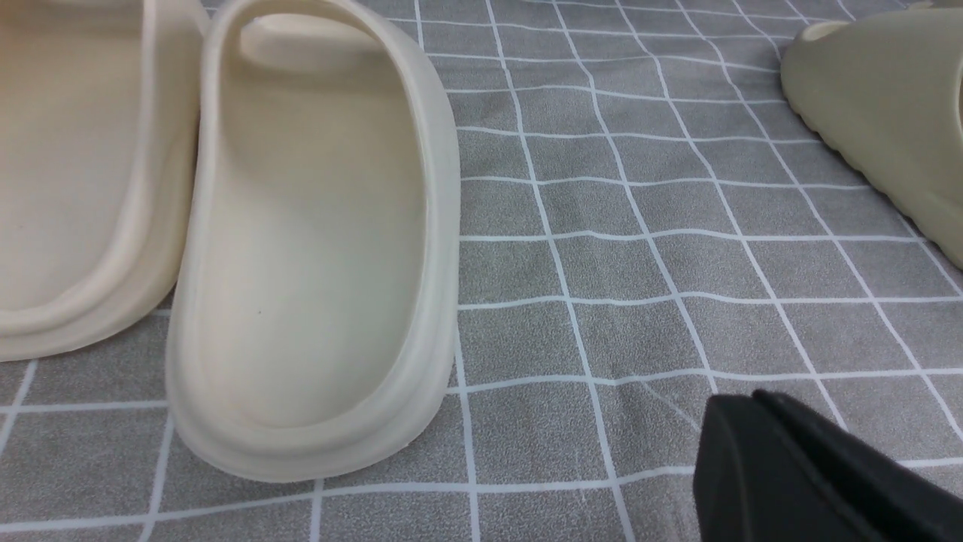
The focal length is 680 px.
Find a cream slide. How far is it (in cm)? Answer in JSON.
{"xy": [316, 241], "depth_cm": 25.6}
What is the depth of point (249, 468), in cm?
18.8
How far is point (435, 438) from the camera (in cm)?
22.3
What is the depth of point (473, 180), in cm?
32.3
